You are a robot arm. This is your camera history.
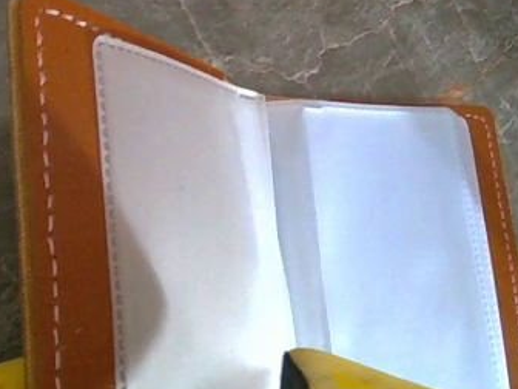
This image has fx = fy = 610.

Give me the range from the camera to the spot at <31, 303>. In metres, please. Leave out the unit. 0.08
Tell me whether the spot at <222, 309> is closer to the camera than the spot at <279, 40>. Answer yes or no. yes
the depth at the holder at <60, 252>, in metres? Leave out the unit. 0.08
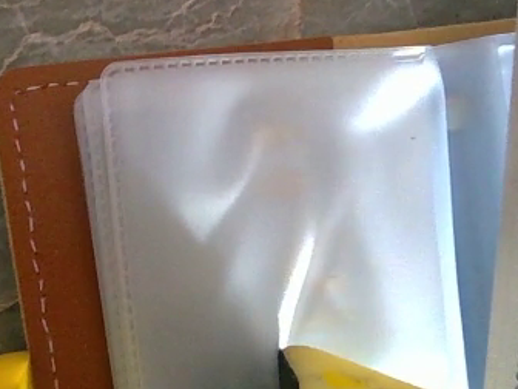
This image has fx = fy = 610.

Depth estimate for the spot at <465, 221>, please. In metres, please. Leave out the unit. 0.12
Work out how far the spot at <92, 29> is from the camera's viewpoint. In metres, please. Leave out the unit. 0.09
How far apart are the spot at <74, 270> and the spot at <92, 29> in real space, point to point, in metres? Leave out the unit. 0.04
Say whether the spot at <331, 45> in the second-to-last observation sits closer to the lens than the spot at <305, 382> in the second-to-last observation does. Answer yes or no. no
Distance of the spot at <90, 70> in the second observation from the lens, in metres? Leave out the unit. 0.09
